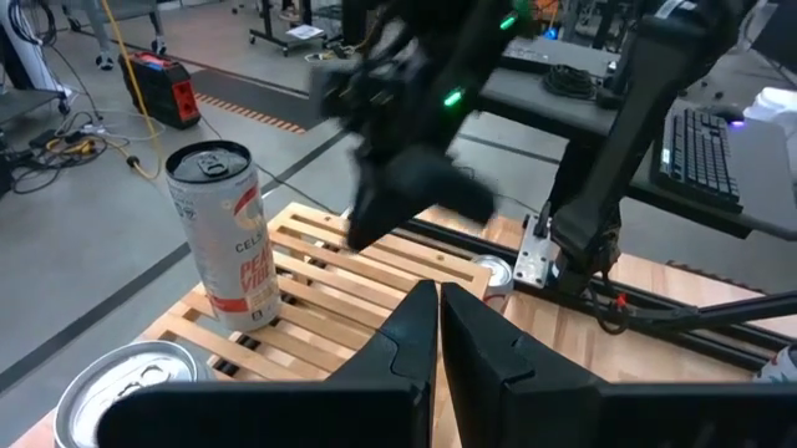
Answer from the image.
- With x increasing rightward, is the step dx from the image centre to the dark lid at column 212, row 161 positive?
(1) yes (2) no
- (2) no
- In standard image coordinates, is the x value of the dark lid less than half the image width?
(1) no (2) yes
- (2) yes
